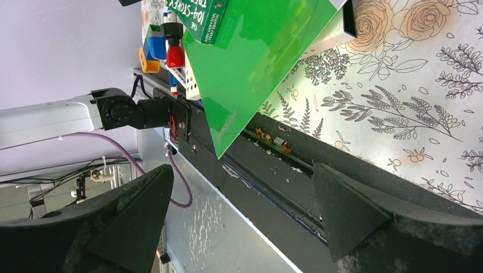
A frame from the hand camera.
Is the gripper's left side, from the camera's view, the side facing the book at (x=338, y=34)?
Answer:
no
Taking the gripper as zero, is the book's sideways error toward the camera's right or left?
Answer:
right
